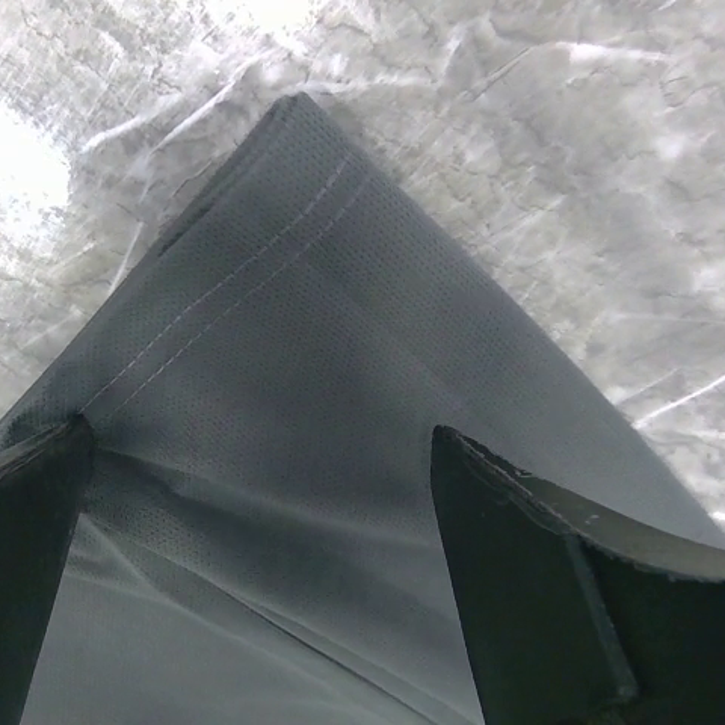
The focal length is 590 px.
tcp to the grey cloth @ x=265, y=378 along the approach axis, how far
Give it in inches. 0.6 inches
